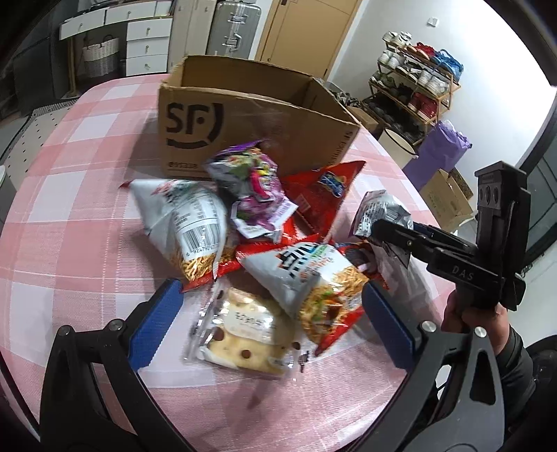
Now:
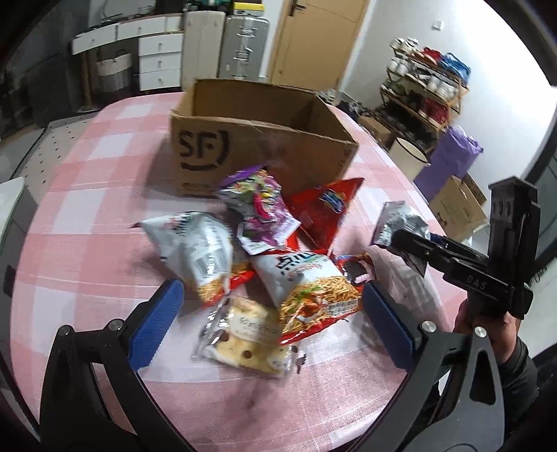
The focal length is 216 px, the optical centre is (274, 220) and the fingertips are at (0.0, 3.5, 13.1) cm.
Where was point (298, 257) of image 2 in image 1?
[302, 252]
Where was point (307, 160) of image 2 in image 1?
[306, 140]
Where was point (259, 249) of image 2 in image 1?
[256, 232]
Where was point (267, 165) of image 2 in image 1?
[262, 143]
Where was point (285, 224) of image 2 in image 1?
[282, 207]
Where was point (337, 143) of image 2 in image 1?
[338, 122]
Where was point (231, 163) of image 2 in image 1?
[221, 142]
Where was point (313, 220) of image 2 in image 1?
[310, 204]
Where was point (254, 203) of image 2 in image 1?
[250, 178]
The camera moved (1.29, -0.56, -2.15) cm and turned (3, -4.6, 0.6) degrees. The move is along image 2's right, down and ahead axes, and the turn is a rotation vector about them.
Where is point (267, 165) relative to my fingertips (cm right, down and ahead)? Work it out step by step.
Match in image 1: (262, 143)
Lens distortion: small
With the camera's turn undone = (262, 143) rotated by (-3, 4.6, -0.6) degrees = (279, 156)
Parallax in x = 279 - 267 = 12 px
Pixels from centre = 279 - 274 = 5 px
Depth = (focal length · move right - pixels from centre · move ahead) / parallax = (216 · 1.29 - 5 · (-2.15)) / 12 = (278.64 - (-10.75)) / 12 = 289.39 / 12 = 24.1 cm
Right of the camera = (x - centre x) · depth / focal length = (267 - 274) · 24.1 / 216 = -0.8 cm
Down from the camera = (y - centre y) · depth / focal length = (165 - 220) · 24.1 / 216 = -6.1 cm
Offset = (right, down, depth) - fingertips = (-0.8, -6.1, 24.1) - (0.0, 3.5, 13.1) = (-0.8, -9.6, 11.0) cm
Would the fingertips close on that exact spot? no
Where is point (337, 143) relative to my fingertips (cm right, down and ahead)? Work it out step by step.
Match in image 1: (338, 122)
Lens distortion: too large to triangulate
Depth by eye ≈ 22.8 cm
Right of the camera ≈ 7.2 cm
Down from the camera ≈ -8.8 cm
Offset = (right, down, depth) - fingertips = (7.2, -8.8, 22.8) - (0.0, 3.5, 13.1) = (7.2, -12.3, 9.7) cm
Would the fingertips close on that exact spot? no
